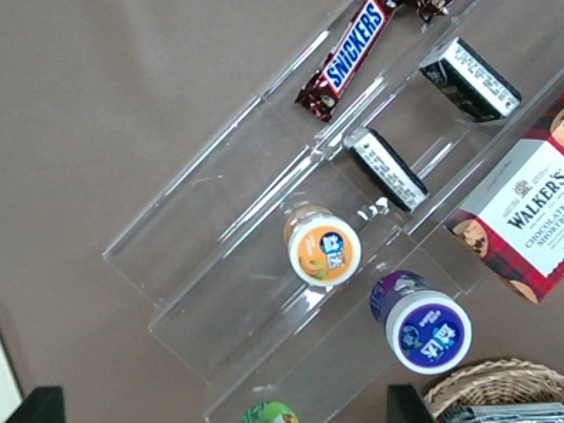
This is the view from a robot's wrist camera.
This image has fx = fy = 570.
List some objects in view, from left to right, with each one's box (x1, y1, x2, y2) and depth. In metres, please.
1. white jar with orange lid: [283, 204, 362, 286], 0.386 m
2. white jar with purple label: [370, 271, 471, 375], 0.370 m

